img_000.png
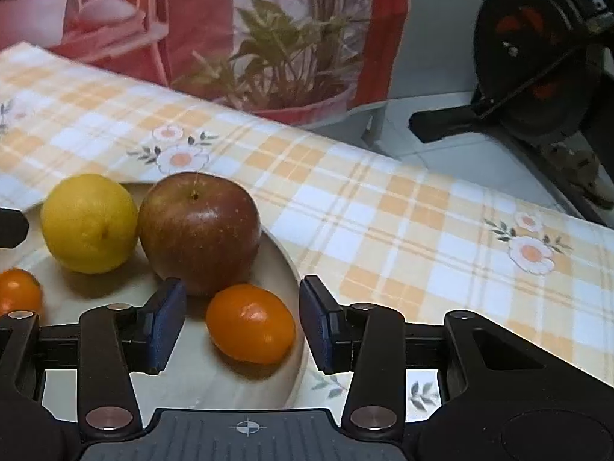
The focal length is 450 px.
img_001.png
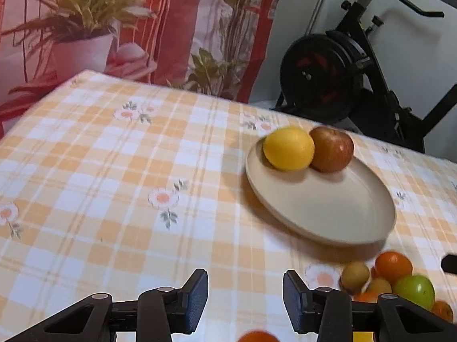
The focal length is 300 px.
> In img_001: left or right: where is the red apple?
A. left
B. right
B
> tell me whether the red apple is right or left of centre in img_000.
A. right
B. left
B
